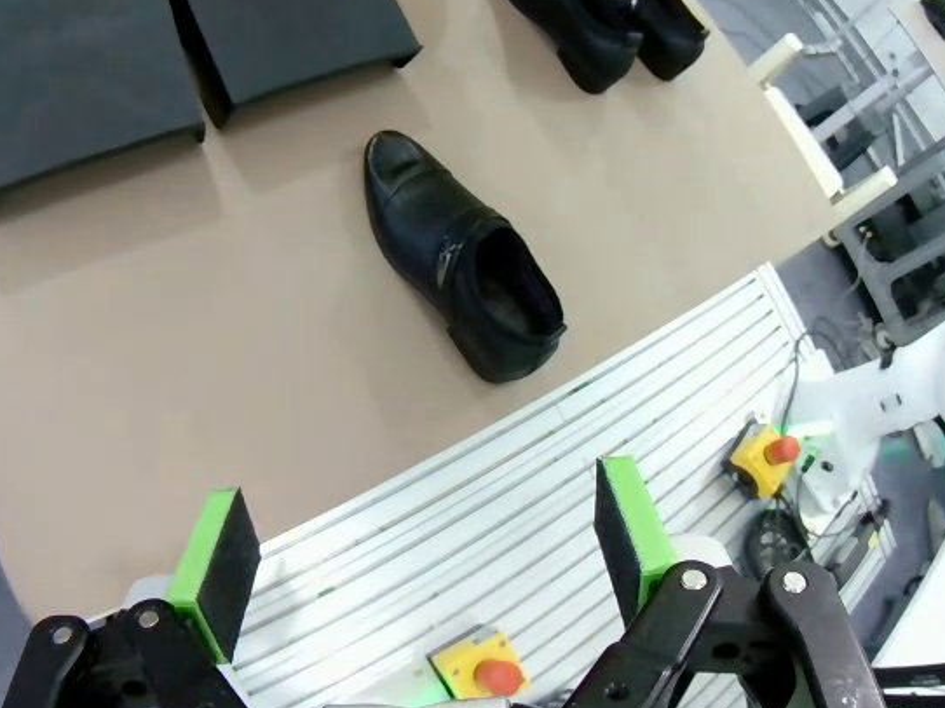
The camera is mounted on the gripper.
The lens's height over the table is 52.3 cm.
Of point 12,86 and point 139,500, point 139,500 is lower.
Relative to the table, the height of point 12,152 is 6.7 cm.
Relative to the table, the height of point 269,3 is 8.4 cm.
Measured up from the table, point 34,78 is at 8.2 cm.
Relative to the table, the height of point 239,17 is 8.1 cm.
